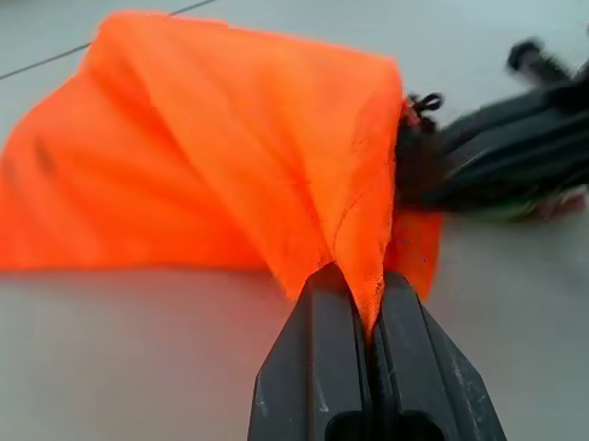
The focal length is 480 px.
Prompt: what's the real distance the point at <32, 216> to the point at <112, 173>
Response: Approximately 30 mm

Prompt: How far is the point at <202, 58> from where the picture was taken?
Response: Approximately 146 mm

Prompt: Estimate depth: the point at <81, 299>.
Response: Approximately 144 mm

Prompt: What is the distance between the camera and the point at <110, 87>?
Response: Approximately 156 mm

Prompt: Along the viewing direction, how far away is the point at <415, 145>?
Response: Approximately 147 mm

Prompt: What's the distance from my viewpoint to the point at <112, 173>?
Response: Approximately 152 mm

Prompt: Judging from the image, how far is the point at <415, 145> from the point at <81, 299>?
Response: Approximately 111 mm

